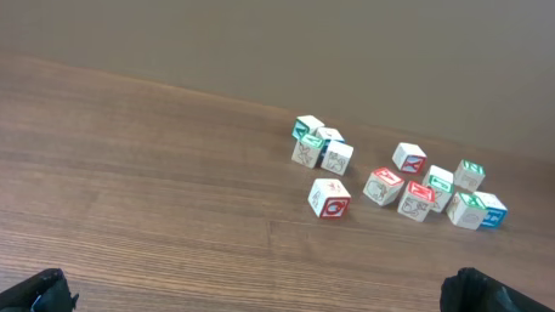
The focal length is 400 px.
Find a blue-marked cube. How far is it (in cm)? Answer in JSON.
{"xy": [496, 215], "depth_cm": 46.9}
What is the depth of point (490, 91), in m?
0.647
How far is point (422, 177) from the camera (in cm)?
55.0
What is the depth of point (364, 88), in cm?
63.5
